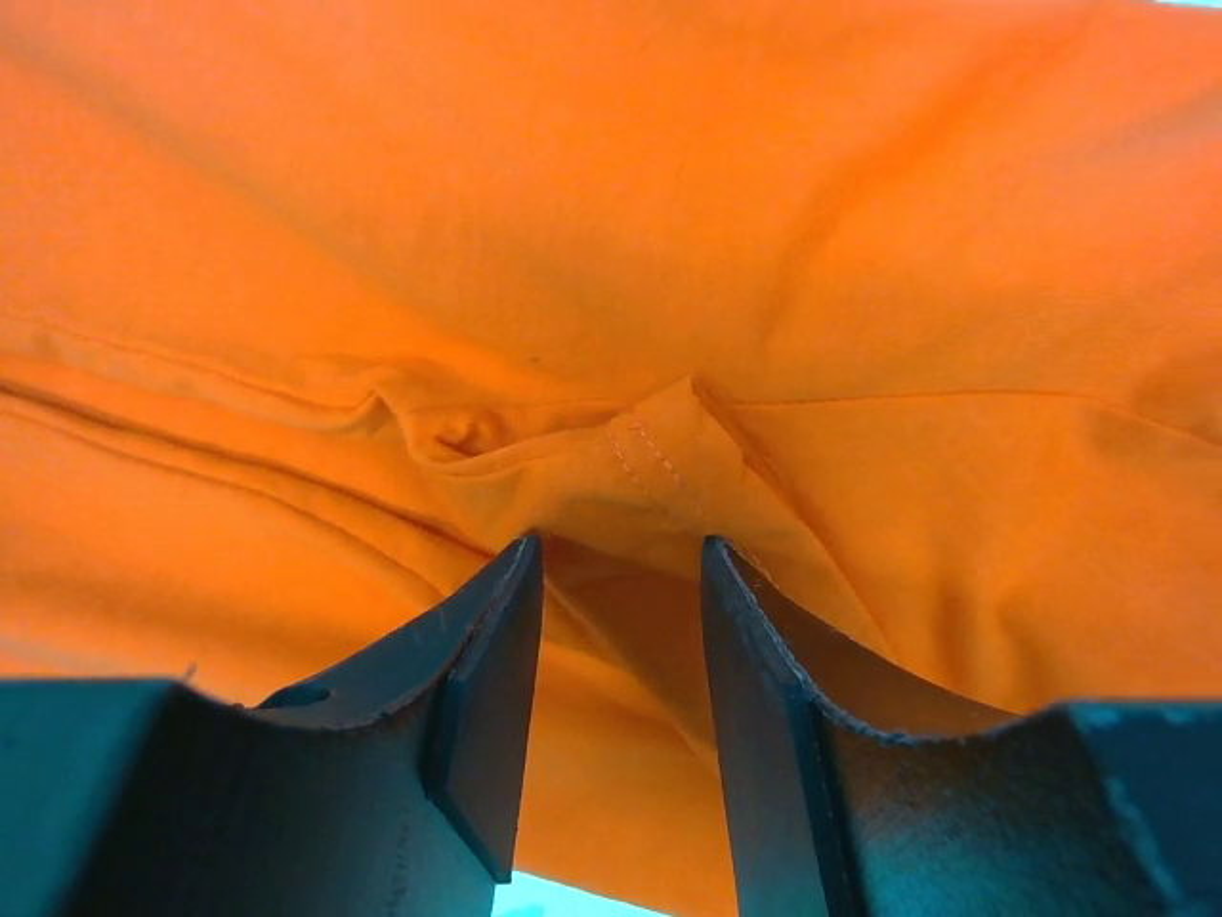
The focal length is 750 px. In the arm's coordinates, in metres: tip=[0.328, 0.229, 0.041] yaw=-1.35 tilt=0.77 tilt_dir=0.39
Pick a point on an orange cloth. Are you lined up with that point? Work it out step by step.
Orange cloth: at (379, 287)
Spot straight below the gripper: (629, 547)
Error right in the picture ~ -0.056 m
Error up in the picture ~ 0.056 m
Picture right, in the arm's axes = (cos(yaw), sin(yaw)) = (cos(-1.35), sin(-1.35)) = (0.219, -0.976)
Picture up, in the arm's axes = (-sin(yaw), cos(yaw)) = (0.976, 0.219)
Move = error right * picture right + error up * picture up = -0.056 * (0.219, -0.976) + 0.056 * (0.976, 0.219) = (0.042, 0.067) m
New position = tip + move = (0.328, 0.229) + (0.042, 0.067) = (0.370, 0.296) m
Distance to move = sqrt(0.042**2 + 0.067**2) = 0.079 m
Lined up (within 0.02 m)? 0.079 >= 0.02, so no
